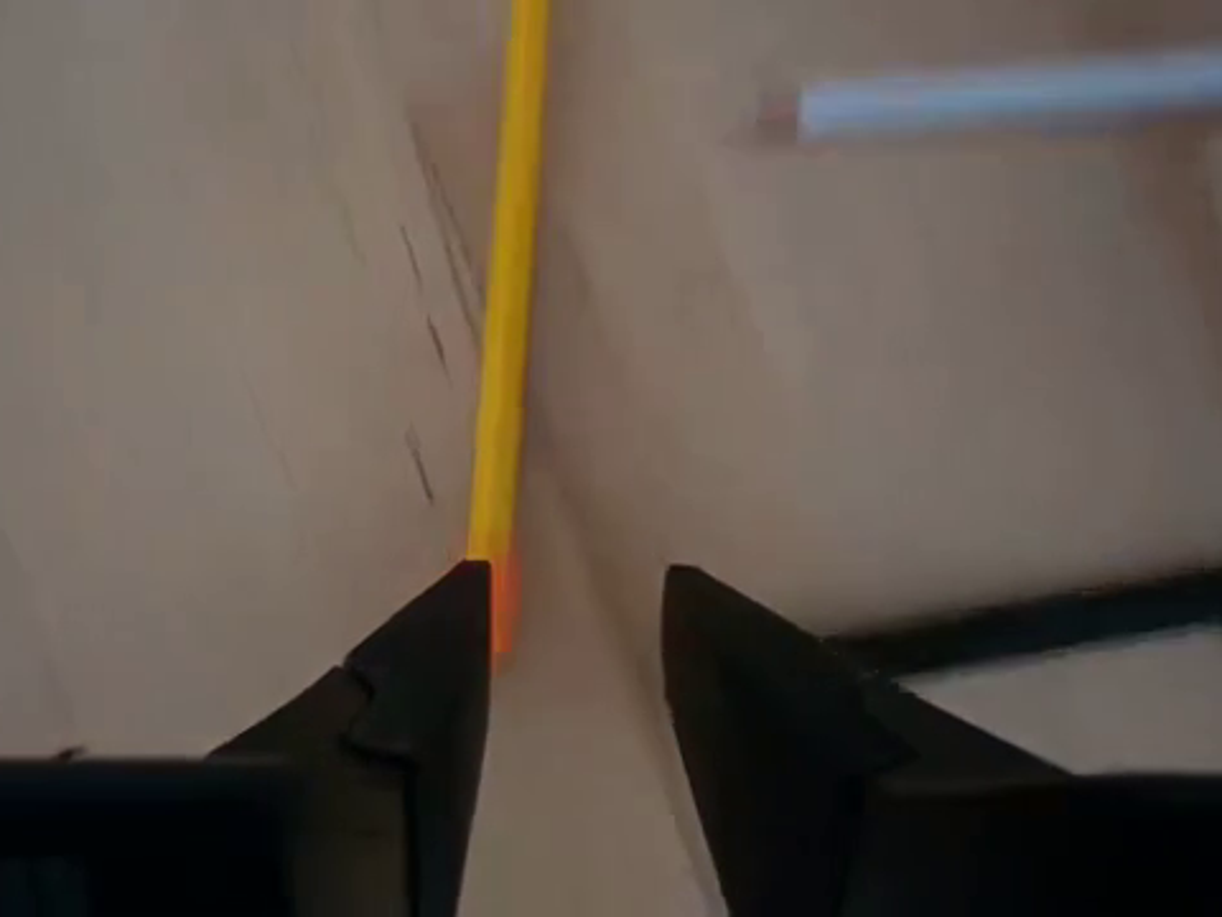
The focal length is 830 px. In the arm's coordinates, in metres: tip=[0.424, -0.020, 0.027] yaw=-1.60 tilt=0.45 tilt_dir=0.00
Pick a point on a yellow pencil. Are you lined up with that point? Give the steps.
Yellow pencil: pixel (512, 304)
Where the gripper would land: (577, 595)
Gap right in the image ≈ -0.012 m
Gap up in the image ≈ 0.052 m
Image right, in the arm's axes = (cos(yaw), sin(yaw)) = (cos(-1.60), sin(-1.60)) = (-0.029, -1.000)
Image up, in the arm's axes = (-sin(yaw), cos(yaw)) = (1.000, -0.029)
Move = gap right * image right + gap up * image up = -0.012 * (-0.029, -1.000) + 0.052 * (1.000, -0.029) = (0.052, 0.010) m
Target = tip + move = (0.424, -0.020) + (0.052, 0.010) = (0.476, -0.010) m
Length of the move = sqrt(0.052^2 + 0.010^2) = 0.053 m
Lined up (within 0.02 m)? 0.053 >= 0.02, so no
